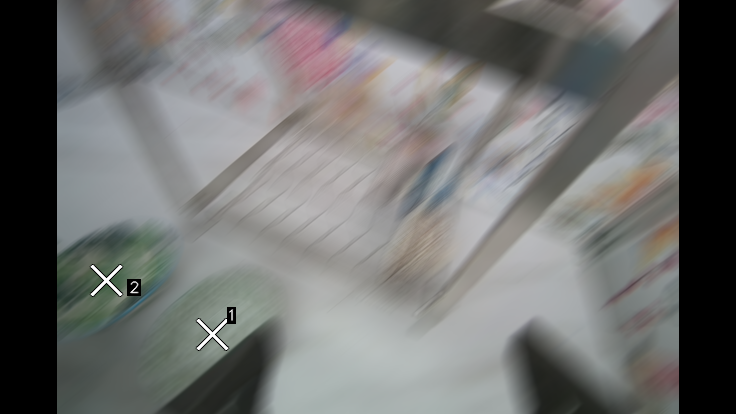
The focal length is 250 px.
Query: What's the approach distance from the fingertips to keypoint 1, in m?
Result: I'd say 0.141 m.
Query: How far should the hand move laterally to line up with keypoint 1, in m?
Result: Best guess: 0.218 m to the left.
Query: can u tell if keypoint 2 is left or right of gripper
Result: That's left.
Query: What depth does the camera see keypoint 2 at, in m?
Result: About 0.315 m.
